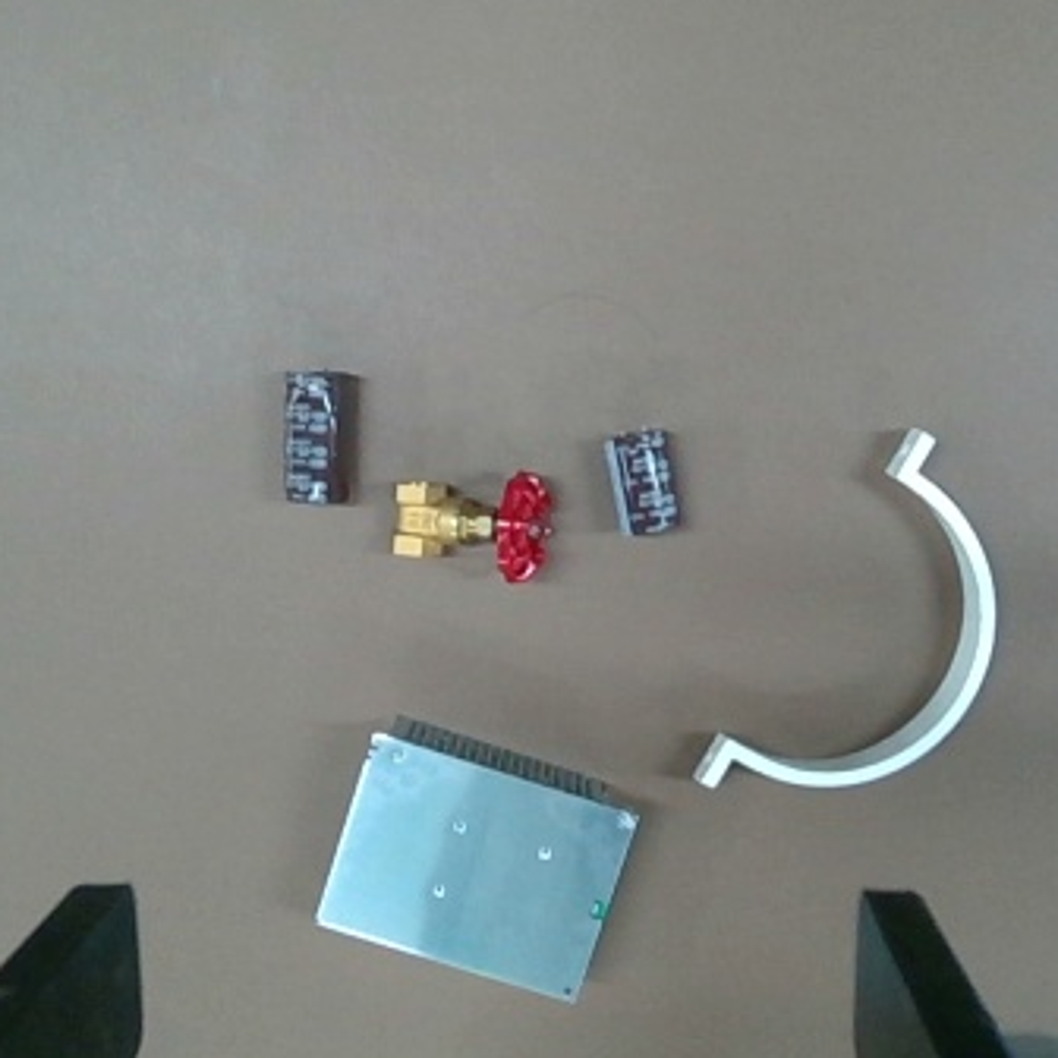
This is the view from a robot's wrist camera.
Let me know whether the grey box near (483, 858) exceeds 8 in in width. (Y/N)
N
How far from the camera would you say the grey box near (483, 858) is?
57.3 cm
